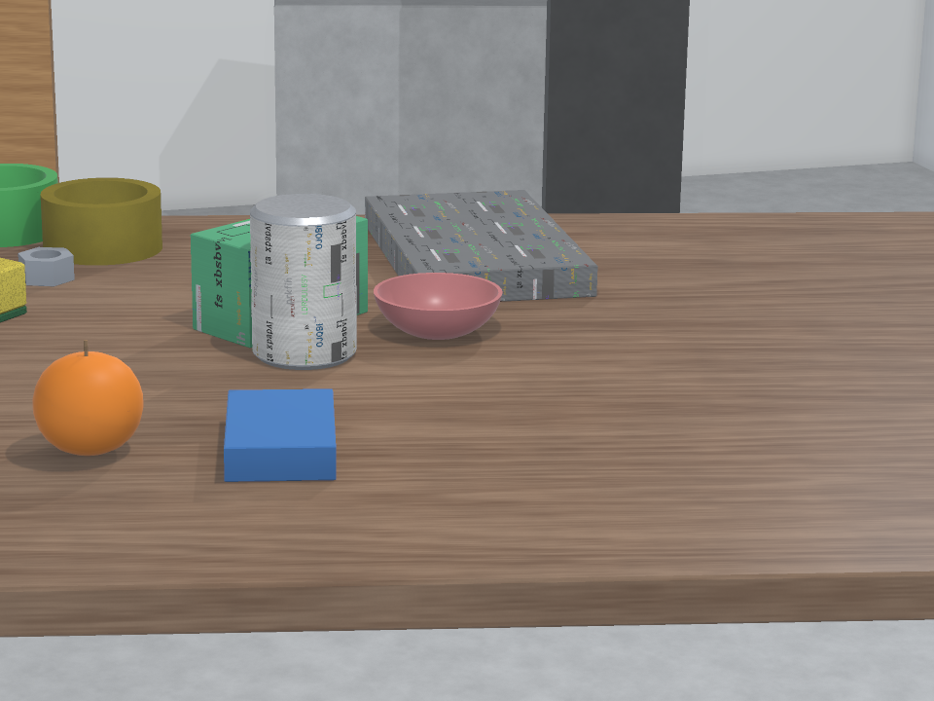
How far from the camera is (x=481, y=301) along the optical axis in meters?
1.643

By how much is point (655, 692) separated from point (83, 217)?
1.505 metres

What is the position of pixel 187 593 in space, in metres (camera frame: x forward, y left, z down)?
(1.202, 0.153, 0.133)

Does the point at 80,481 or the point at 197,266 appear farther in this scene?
the point at 197,266

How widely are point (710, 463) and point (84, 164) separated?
13.415ft

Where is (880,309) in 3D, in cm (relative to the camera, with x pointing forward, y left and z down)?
(169.4, -31.9, -3.2)

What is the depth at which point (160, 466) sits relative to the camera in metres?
1.364

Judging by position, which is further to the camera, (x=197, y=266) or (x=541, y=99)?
(x=541, y=99)

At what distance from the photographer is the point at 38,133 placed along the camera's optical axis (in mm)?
4363

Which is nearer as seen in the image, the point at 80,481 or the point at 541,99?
the point at 80,481

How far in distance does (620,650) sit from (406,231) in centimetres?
148.5

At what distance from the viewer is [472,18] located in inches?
187.48

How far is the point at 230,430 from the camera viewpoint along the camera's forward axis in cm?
136.1

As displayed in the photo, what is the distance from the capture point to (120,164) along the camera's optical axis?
532.0cm

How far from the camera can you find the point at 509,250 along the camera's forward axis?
173.9cm

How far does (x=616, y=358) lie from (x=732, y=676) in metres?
1.596

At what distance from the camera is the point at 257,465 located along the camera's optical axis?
1.340 meters
